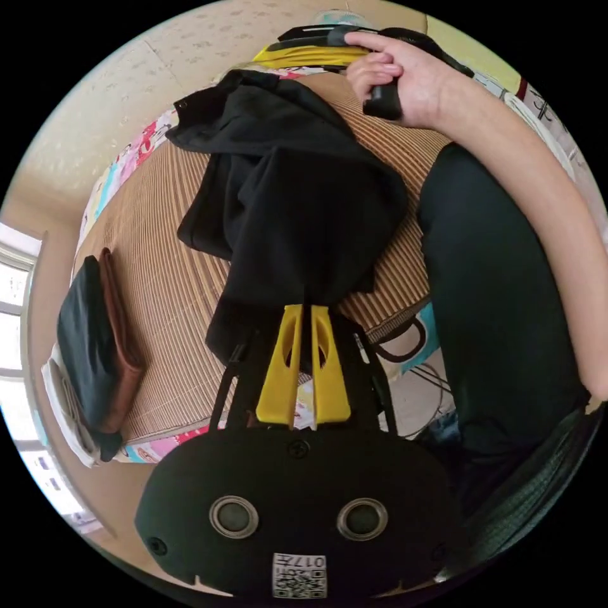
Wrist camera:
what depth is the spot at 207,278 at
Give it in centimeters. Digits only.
20.9
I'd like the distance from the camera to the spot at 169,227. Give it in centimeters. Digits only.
23.5
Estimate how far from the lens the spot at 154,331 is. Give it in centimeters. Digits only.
21.2
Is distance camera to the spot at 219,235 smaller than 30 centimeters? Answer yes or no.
Yes.
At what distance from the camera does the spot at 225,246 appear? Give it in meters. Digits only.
0.195
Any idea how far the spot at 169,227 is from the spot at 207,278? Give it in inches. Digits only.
6.0
